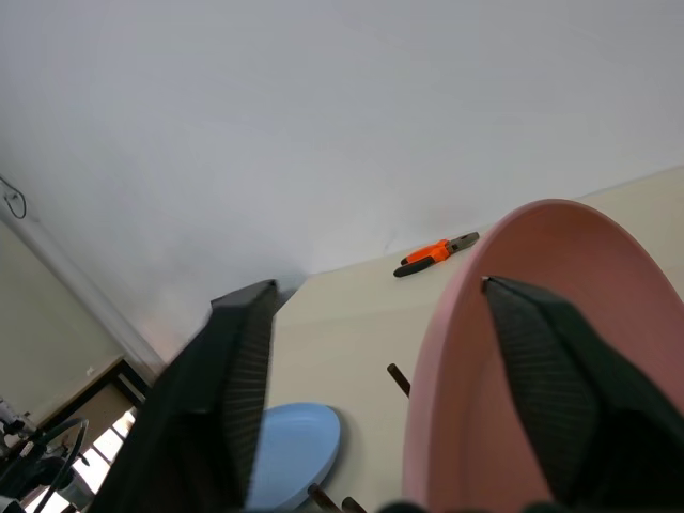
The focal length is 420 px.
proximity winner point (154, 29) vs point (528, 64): point (528, 64)
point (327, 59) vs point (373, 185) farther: point (373, 185)
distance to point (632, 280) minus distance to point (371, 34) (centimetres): -40.0
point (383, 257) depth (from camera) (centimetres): 83.2
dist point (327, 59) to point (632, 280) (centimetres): 58.6
